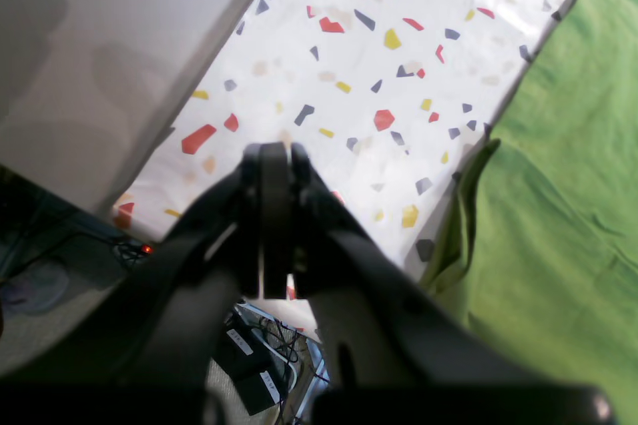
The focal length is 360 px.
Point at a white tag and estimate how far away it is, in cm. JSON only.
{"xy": [266, 377], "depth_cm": 93.5}
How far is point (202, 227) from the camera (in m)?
0.085
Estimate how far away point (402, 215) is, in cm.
22.2
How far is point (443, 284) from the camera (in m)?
0.214
